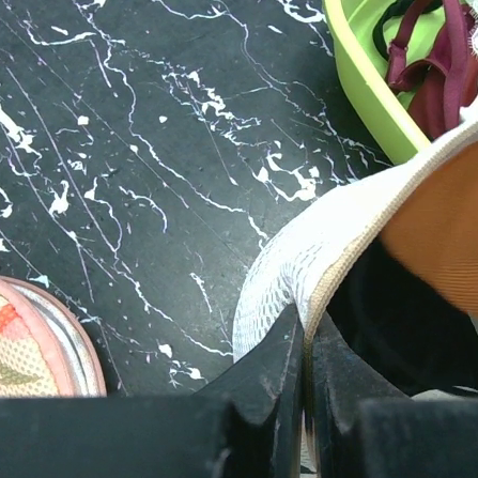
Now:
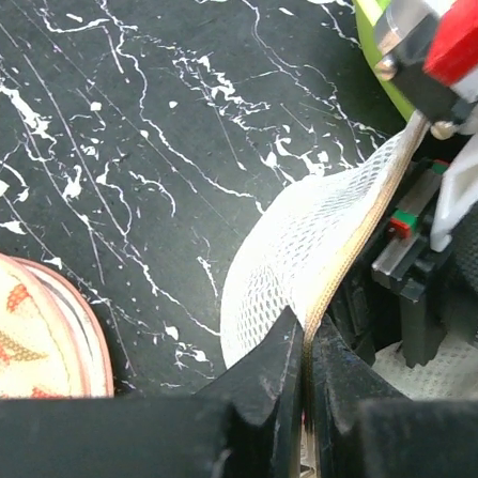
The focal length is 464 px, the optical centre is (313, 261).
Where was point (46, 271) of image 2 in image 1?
[34, 289]
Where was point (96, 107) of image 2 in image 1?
[84, 121]
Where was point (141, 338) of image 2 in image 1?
[134, 357]
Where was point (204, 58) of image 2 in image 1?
[194, 73]
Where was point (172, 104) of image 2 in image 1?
[162, 119]
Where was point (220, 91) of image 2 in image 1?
[211, 106]
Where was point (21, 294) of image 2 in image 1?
[10, 314]
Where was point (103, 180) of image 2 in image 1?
[91, 195]
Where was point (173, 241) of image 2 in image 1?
[165, 257]
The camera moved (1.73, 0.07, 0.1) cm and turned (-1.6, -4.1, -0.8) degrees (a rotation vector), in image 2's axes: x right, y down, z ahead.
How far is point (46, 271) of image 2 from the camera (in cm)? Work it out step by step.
In image 1: (34, 289)
Lens distortion: small
Corrected for the turn = (34, 289) rotated by (1.6, 4.1, 0.8) degrees = (77, 272)
Disparity in x = 77 - 46 = 31 px
Pixels from centre = 77 - 313 = -236 px
Depth = (focal length * move right - pixels from centre * move ahead) / disparity = (464 * 1.73 - (-236) * 0.1) / 31 = (802.72 - (-23.6)) / 31 = 826.32 / 31 = 26.7 cm
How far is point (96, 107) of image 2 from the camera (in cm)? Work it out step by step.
In image 1: (84, 121)
Lens distortion: small
Corrected for the turn = (84, 121) rotated by (1.6, 4.1, 0.8) degrees = (124, 109)
Disparity in x = 124 - 96 = 28 px
Pixels from centre = 124 - 313 = -189 px
Depth = (focal length * move right - pixels from centre * move ahead) / disparity = (464 * 1.73 - (-189) * 0.1) / 28 = (802.72 - (-18.9)) / 28 = 821.62 / 28 = 29.3 cm
